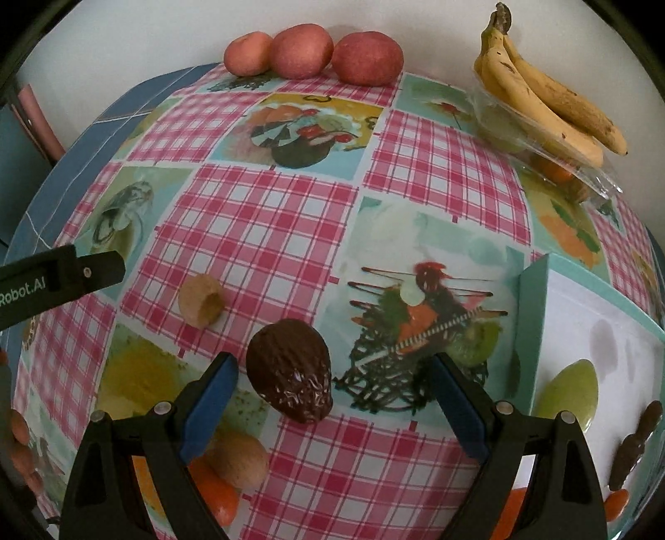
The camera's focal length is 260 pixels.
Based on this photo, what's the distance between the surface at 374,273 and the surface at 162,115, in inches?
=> 12.2 inches
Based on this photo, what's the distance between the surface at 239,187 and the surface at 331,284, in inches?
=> 3.6 inches
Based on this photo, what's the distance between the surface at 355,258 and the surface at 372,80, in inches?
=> 8.5 inches
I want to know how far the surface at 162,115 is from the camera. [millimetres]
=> 205 millimetres
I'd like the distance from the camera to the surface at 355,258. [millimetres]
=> 136 millimetres
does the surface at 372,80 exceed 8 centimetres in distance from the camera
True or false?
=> True
